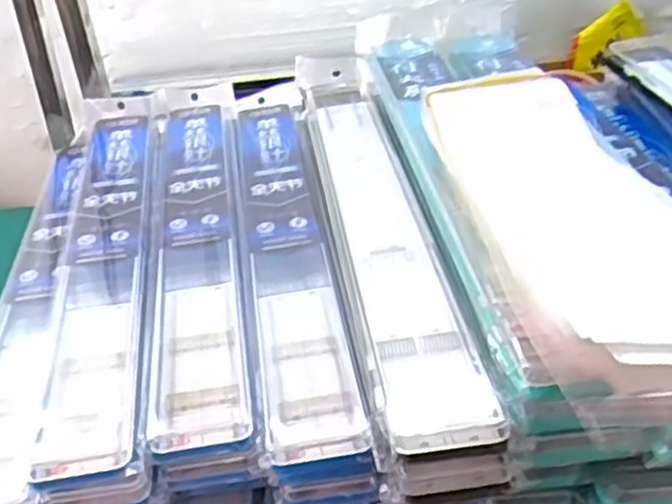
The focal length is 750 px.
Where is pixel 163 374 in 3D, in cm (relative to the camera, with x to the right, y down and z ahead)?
(-10.0, 7.1, 42.4)

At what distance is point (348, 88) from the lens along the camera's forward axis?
27.35 inches

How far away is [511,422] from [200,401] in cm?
16.8

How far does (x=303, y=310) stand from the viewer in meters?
0.48

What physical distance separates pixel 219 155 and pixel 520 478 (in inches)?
15.30

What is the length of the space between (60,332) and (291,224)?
0.574 ft

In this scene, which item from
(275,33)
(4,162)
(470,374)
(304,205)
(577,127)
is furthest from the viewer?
(4,162)

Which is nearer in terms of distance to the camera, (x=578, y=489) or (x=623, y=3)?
(x=578, y=489)

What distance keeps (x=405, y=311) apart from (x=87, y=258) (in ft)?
0.76

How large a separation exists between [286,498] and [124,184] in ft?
1.03

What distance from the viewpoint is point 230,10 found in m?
0.84

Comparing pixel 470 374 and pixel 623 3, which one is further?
pixel 623 3

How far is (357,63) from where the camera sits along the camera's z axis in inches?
27.15

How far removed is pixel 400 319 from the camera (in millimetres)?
430

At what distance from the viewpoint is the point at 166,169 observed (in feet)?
2.03

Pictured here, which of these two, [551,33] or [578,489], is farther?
[551,33]

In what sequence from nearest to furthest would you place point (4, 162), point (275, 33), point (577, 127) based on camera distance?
point (577, 127), point (275, 33), point (4, 162)

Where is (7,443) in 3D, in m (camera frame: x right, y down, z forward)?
(-0.179, 0.104, 0.392)

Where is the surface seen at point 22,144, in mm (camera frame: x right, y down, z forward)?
(-386, -132, 903)

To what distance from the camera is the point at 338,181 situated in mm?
567

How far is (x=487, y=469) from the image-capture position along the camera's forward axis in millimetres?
354

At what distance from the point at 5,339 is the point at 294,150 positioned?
0.914 ft

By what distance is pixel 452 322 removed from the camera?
41.9cm
